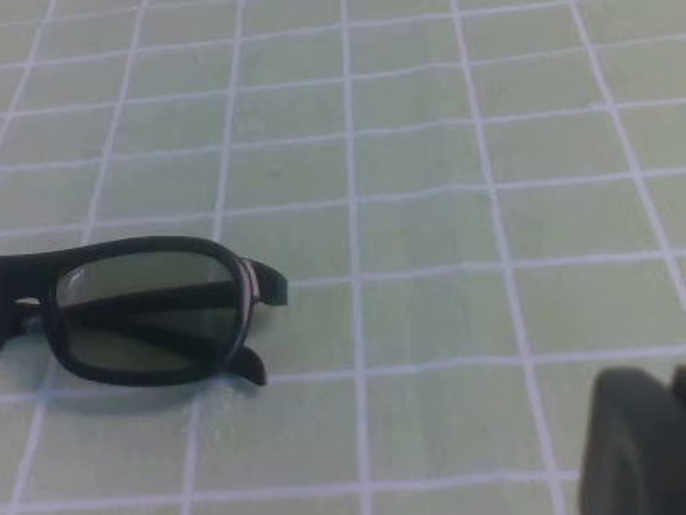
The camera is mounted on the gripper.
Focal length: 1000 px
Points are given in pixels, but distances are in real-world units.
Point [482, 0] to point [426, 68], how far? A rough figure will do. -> 6 cm
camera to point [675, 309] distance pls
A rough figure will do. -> 31 cm
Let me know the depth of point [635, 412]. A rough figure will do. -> 10 cm
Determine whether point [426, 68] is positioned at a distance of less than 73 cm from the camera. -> Yes
